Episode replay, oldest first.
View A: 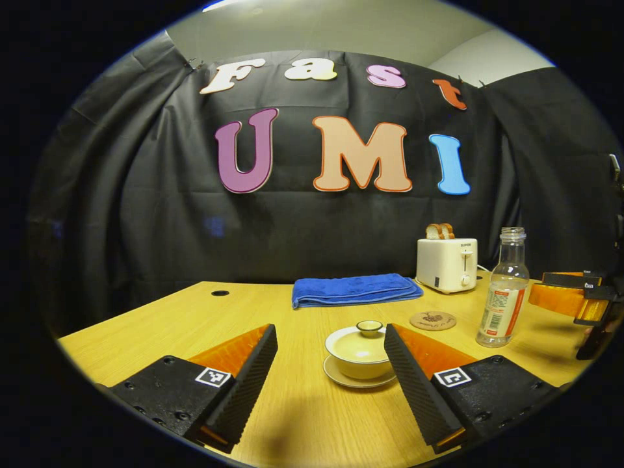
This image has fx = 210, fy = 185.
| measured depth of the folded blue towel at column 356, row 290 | 52cm |
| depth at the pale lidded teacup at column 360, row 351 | 16cm |
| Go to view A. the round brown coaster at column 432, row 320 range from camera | 29cm |
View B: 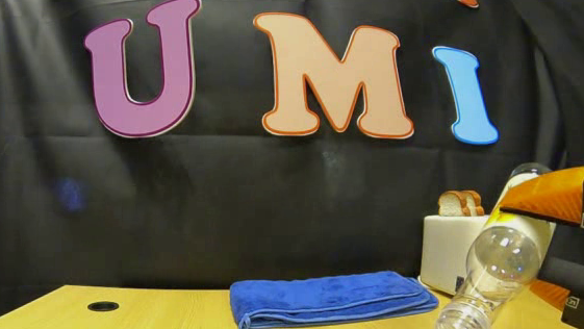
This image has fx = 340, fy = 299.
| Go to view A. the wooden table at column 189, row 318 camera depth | 34cm |
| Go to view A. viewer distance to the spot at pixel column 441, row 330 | 26cm |
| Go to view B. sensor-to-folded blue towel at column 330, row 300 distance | 49cm |
